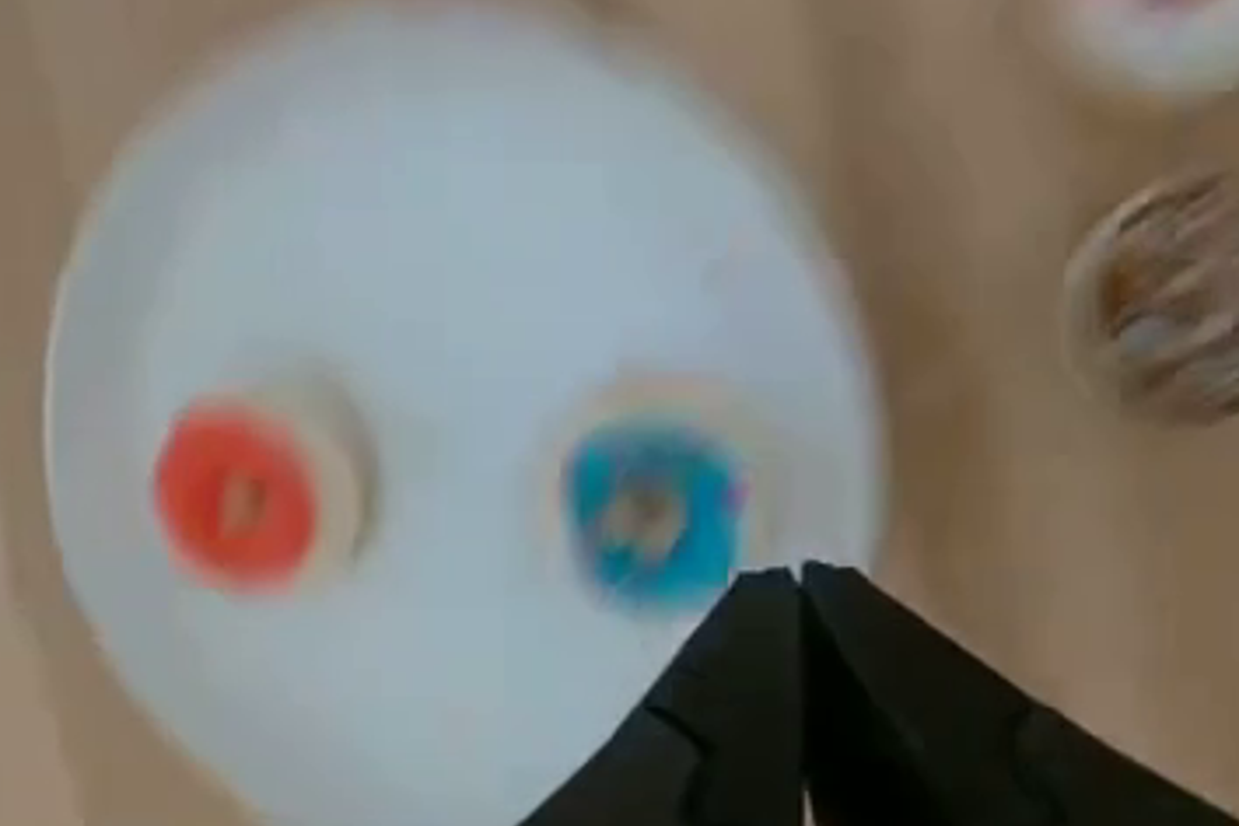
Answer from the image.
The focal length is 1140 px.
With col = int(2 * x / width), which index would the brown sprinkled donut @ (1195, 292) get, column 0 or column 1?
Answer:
Column 1
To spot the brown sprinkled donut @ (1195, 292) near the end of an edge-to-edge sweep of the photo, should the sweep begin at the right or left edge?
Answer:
Left
